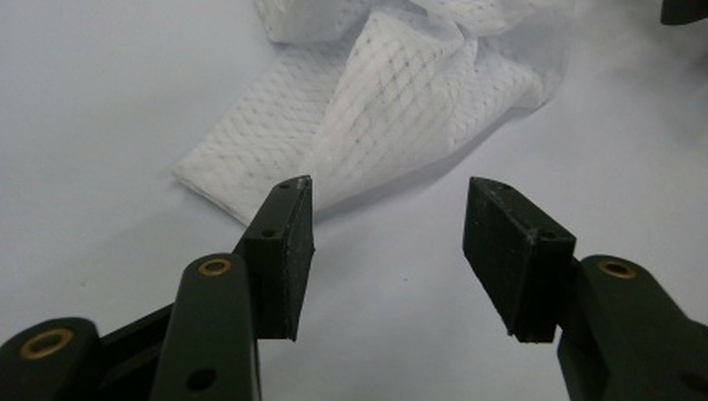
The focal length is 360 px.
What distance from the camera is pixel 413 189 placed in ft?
0.540

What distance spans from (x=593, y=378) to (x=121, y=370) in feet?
0.270

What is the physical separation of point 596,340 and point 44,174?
0.582 feet

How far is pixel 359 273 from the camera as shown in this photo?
144 mm

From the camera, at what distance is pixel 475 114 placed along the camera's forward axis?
166mm

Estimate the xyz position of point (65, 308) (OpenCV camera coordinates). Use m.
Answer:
(-0.096, 0.036, 0.120)

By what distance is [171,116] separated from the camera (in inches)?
6.11

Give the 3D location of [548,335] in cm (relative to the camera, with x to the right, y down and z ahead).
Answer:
(4.3, 2.9, 7.8)

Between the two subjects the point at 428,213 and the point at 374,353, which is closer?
the point at 374,353

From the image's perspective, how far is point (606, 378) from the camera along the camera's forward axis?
6.2 centimetres

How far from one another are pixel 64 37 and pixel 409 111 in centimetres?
15.7

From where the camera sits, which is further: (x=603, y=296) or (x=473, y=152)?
(x=473, y=152)

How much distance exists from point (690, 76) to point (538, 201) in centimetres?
18.2

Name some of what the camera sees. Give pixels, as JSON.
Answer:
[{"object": "mesh cloth", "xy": [393, 107]}]

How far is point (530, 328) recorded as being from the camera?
0.257 ft

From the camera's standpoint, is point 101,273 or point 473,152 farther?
point 473,152

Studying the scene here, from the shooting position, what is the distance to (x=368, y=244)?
0.492ft

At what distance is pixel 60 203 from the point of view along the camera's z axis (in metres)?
0.132
